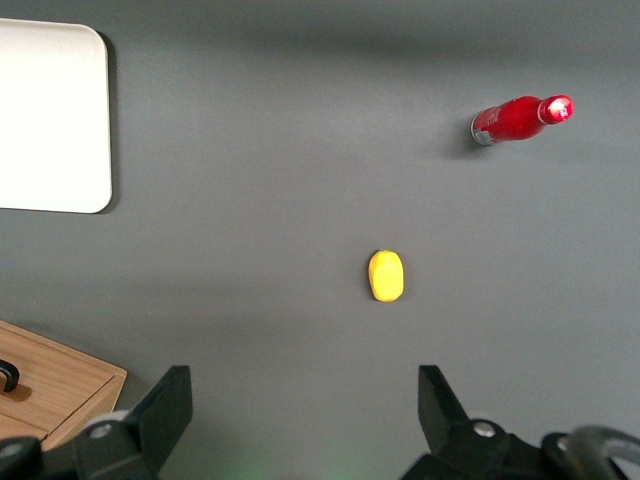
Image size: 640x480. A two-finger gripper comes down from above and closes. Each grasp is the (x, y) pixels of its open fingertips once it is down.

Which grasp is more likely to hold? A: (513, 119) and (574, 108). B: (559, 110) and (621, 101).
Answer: A

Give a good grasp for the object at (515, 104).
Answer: [[533, 92], [541, 136]]

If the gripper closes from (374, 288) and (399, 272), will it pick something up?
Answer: No

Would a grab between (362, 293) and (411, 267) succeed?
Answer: Yes

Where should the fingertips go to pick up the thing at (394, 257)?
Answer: [[361, 274], [406, 272]]

